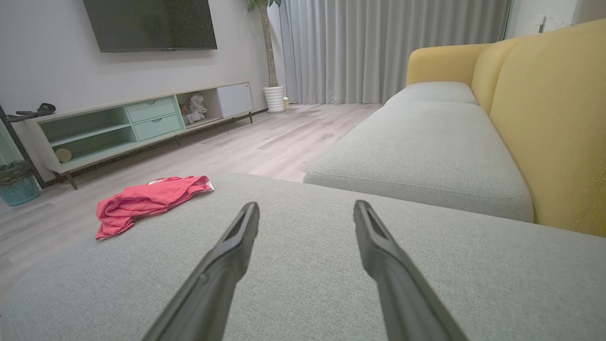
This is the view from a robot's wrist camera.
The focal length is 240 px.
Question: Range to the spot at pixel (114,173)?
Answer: Looks like 187.9 cm.

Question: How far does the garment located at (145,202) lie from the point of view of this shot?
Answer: That's 46.4 cm.

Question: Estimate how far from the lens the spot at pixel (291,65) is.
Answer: About 413.6 cm from the camera.

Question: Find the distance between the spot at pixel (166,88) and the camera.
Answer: 243.6 cm.

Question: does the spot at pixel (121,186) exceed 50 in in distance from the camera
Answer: yep

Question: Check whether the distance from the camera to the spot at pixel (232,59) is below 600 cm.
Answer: yep

